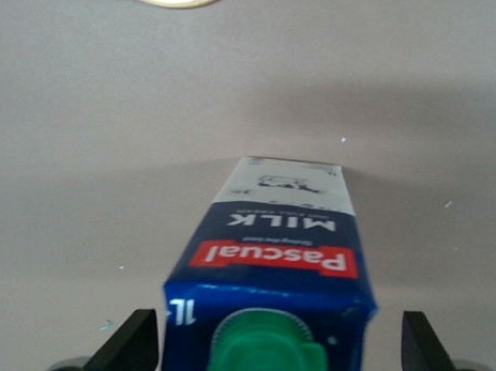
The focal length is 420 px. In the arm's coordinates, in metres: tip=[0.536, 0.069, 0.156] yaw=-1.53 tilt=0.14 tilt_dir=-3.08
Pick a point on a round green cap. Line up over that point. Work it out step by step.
Round green cap: at (267, 367)
Where the gripper would land: (279, 335)
Gap right in the picture: about 0.000 m
Gap up in the picture: about 0.015 m (as if seen from straight overhead; perspective puts the point's pixel below the landing spot)
Picture right, in the arm's axes = (cos(yaw), sin(yaw)) = (cos(-1.53), sin(-1.53)) = (0.041, -0.999)
Picture up, in the arm's axes = (-sin(yaw), cos(yaw)) = (0.999, 0.041)
Move = gap right * picture right + gap up * picture up = 0.000 * (0.041, -0.999) + 0.015 * (0.999, 0.041) = (0.015, 0.001) m
Goal = tip + move = (0.536, 0.069) + (0.015, 0.001) = (0.551, 0.070) m
Length of the move = sqrt(0.015^2 + 0.001^2) = 0.015 m
Already lined up (within 0.02 m)? 0.015 < 0.02, so yes
